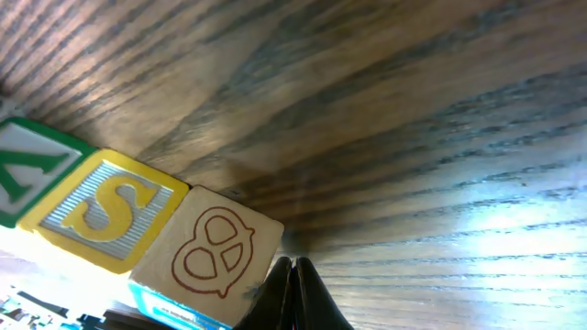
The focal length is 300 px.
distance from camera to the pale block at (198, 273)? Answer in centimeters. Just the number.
7.4

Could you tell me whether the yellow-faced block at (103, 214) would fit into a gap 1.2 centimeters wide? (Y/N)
N

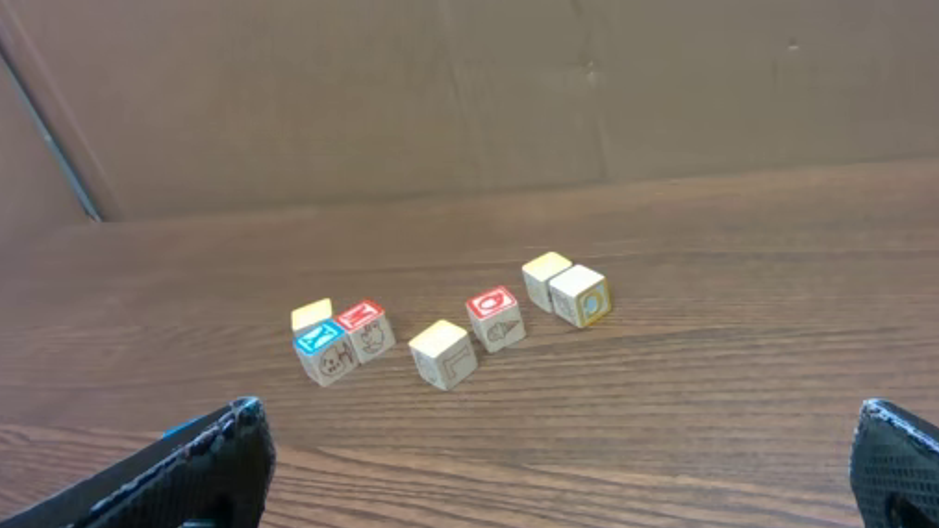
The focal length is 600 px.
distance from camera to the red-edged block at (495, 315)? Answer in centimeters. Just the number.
41.5

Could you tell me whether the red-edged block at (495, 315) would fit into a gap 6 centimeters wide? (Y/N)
Y

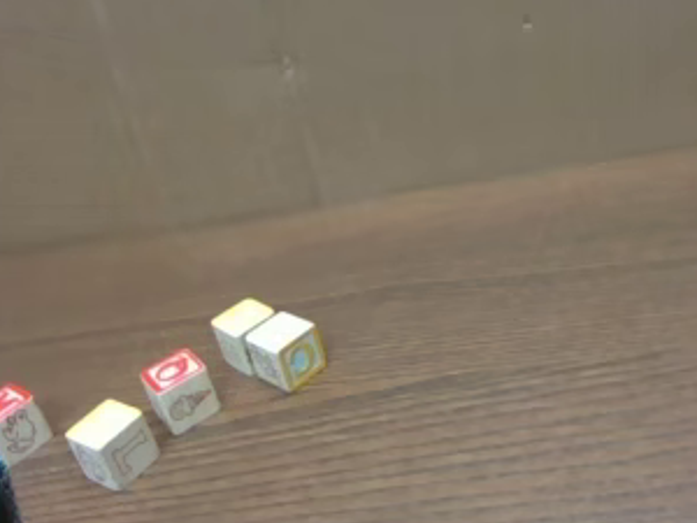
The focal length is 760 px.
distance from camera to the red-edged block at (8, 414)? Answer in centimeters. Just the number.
41.7

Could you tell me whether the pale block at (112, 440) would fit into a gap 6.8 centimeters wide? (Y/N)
Y

